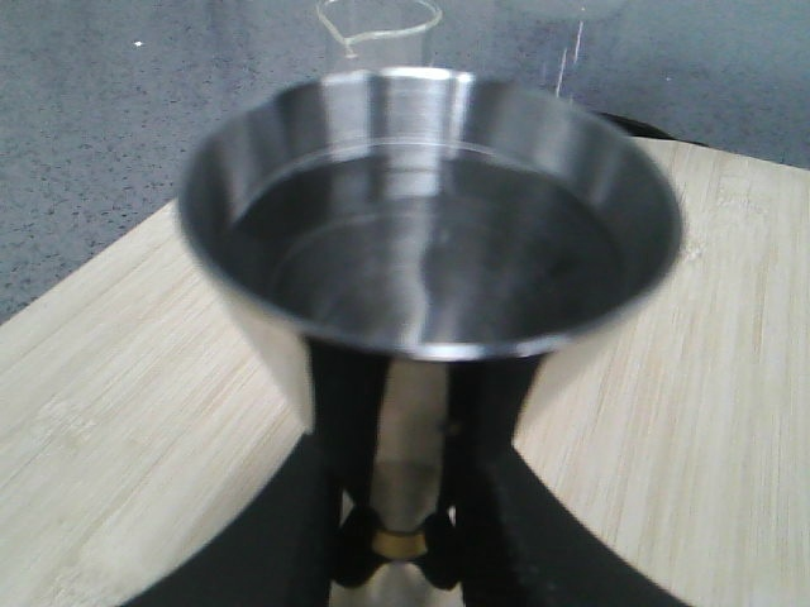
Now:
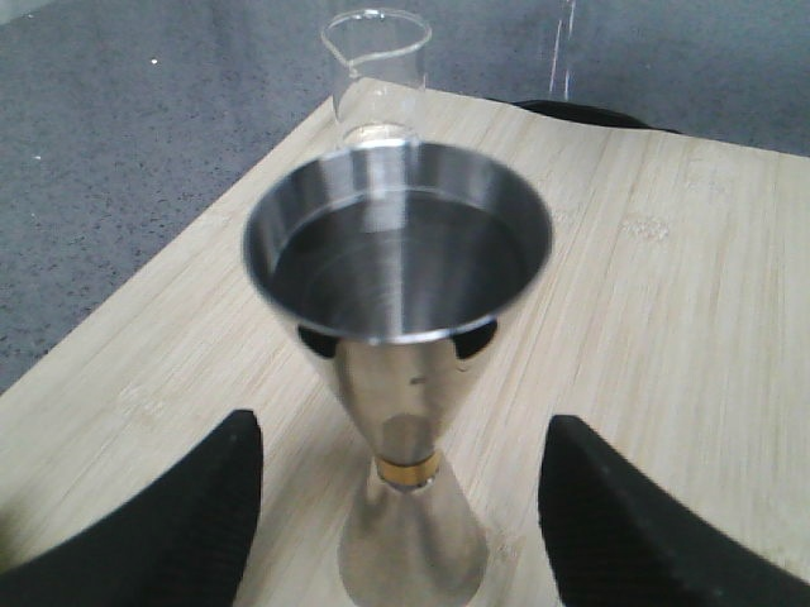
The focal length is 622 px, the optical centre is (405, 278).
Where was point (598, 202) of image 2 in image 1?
hidden
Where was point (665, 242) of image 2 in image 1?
[698, 262]
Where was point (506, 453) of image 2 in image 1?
hidden
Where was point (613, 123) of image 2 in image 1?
[634, 131]
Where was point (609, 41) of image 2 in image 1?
[627, 51]
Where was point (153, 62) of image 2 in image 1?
[137, 44]
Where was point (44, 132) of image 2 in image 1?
[7, 108]
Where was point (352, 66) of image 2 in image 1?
[349, 44]
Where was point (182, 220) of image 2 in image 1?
[148, 211]
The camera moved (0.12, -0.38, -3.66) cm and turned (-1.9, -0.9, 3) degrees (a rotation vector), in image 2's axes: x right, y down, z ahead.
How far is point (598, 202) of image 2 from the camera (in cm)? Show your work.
Same point in image 1: hidden, so can't triangulate
Depth ~ 29.1 cm
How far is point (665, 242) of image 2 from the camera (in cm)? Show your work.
Same point in image 1: (698, 262)
Lens distortion: small
Corrected for the turn = (698, 262) rotated by (1.9, 0.9, -3) degrees = (709, 225)
Parallax in x = 709 - 665 = 44 px
Pixels from centre = 709 - 405 = 304 px
Depth = (focal length * move right - pixels from centre * move ahead) / parallax = (622 * 0.12 - 304 * (-3.66)) / 44 = (74.64 - (-1112.64)) / 44 = 1187.28 / 44 = 27.0 cm
